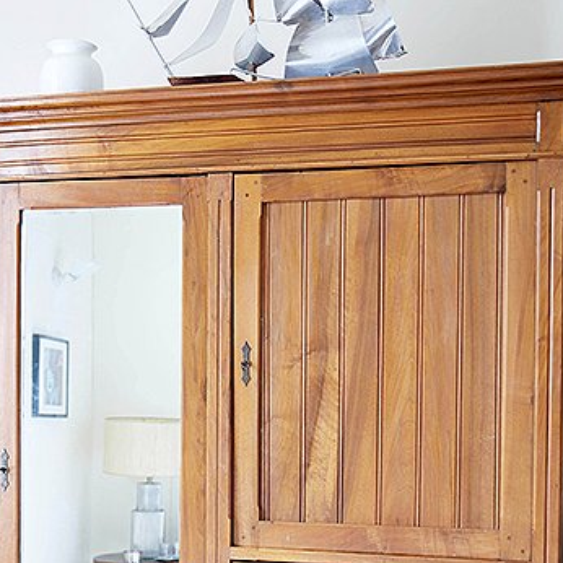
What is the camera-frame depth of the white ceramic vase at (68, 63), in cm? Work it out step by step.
Edge pixels: (40, 74), (103, 74)
Actual size parallel to the image plane ≈ 15.9 cm
Size in pixels = 103 - 40 = 63 px
Focal length ≈ 1160 px
Depth = focal length * actual size / size in pixels = 1160 * 15.9 / 63 = 292.8 cm
